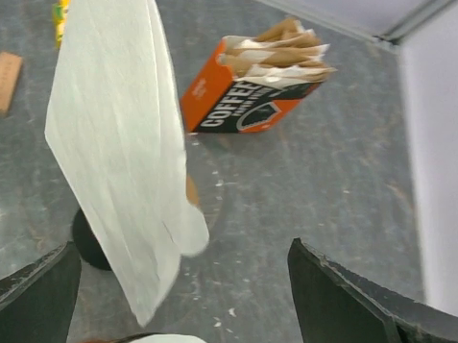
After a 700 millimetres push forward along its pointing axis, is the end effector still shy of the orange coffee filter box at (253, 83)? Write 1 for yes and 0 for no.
0

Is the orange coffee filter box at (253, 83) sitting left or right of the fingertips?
Easy: right.

